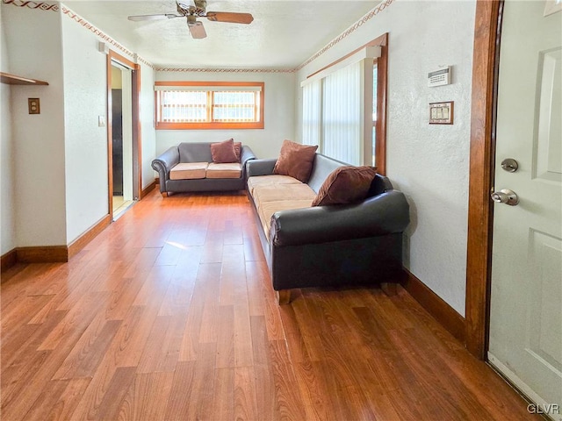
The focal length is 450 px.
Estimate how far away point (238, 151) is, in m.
7.875
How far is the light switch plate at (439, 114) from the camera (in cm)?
250.4
